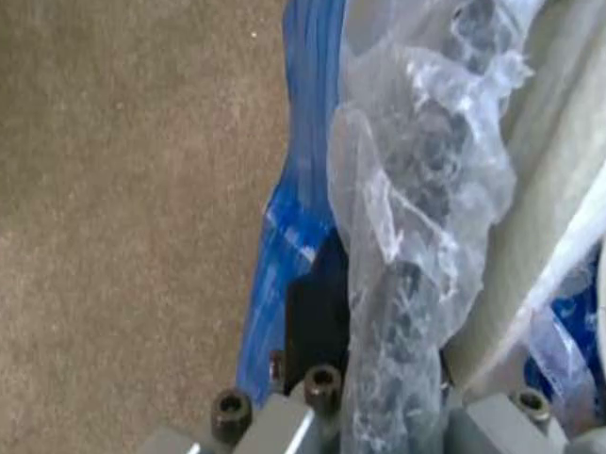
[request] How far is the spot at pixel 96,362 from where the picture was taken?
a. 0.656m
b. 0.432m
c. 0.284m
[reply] b.
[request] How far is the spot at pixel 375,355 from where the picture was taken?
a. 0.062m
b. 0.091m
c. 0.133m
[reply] b.
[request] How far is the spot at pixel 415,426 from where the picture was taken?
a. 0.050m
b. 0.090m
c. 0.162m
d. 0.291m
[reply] b.
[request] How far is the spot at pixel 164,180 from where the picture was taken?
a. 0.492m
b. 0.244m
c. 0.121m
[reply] a.
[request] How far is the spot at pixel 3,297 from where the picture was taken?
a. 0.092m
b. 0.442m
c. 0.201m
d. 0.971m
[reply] b.
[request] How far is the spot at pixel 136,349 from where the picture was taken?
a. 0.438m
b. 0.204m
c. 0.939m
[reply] a.
